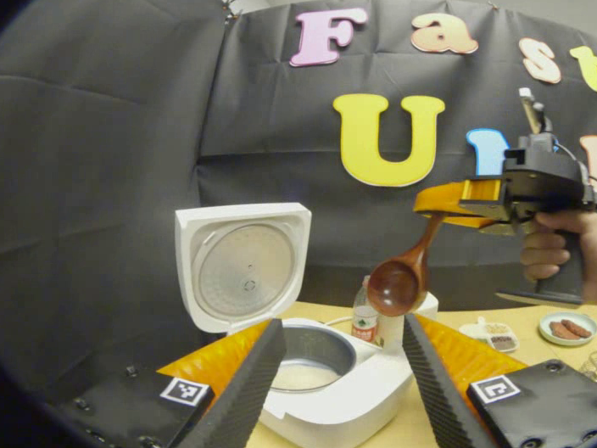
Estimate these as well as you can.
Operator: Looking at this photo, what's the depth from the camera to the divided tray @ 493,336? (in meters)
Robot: Around 0.592 meters.
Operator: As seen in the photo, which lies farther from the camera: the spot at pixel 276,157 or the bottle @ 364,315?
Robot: The spot at pixel 276,157.
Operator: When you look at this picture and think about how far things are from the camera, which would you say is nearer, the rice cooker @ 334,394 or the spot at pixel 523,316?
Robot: The rice cooker @ 334,394.
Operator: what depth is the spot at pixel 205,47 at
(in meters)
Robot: Around 0.843 meters.
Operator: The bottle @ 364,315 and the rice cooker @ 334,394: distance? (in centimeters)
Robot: Around 39.2 centimeters.
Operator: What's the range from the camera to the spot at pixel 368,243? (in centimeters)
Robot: Around 87.2 centimeters.
